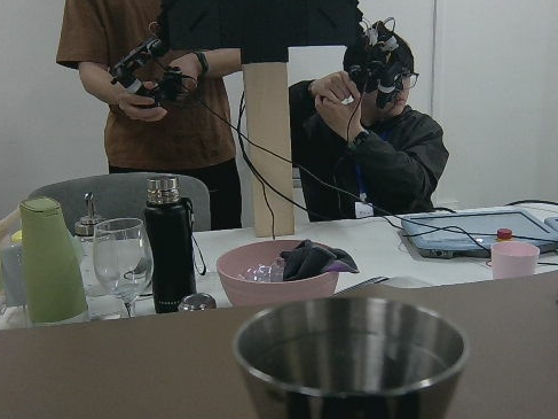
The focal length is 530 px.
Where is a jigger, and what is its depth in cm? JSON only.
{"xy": [351, 377], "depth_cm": 19.2}
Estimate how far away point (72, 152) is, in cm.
233.6
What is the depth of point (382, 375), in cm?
18.9
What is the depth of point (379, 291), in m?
0.662
